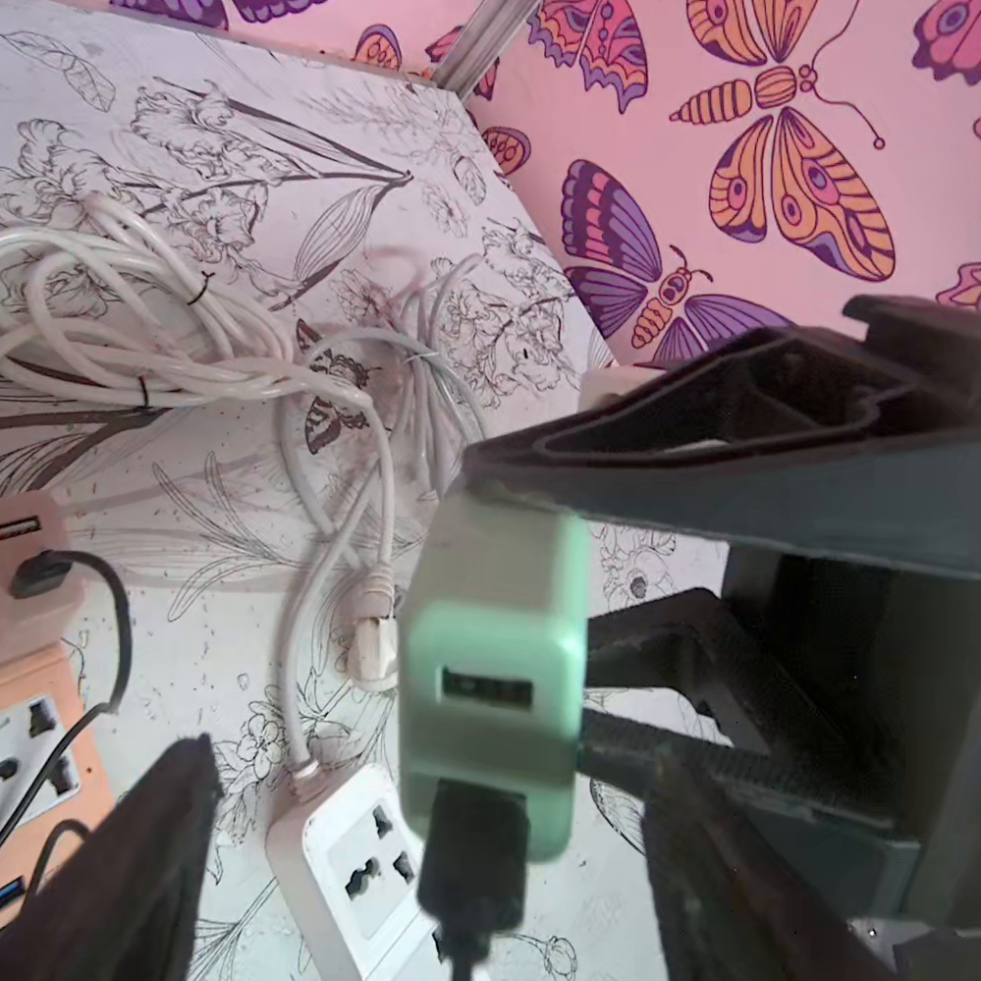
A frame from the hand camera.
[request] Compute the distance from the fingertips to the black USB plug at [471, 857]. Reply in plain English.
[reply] Right now, the black USB plug at [471, 857] is 0.4 inches from the gripper tips.
